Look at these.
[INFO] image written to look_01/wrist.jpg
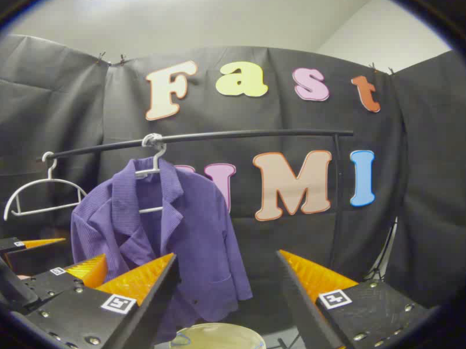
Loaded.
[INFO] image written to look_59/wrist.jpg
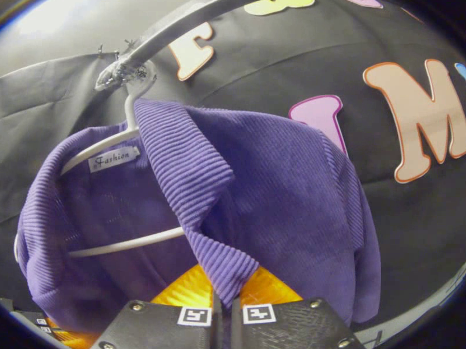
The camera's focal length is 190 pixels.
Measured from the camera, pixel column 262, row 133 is 5.8 inches away.
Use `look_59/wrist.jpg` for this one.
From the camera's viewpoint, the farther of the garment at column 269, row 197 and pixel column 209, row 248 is the garment at column 269, row 197.
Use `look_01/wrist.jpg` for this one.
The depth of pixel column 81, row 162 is 24.0 inches.
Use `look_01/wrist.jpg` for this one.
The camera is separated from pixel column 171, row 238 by 15.5 inches.
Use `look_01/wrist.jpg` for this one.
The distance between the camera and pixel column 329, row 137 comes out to 29.6 inches.
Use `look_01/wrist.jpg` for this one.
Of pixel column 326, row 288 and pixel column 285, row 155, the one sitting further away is pixel column 285, row 155.
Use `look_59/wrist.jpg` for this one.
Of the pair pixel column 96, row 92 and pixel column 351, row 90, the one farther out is pixel column 96, row 92.
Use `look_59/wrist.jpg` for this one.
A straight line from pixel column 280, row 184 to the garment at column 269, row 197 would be 0.6 inches long.
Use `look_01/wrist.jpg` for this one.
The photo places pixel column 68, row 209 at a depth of 21.9 inches.
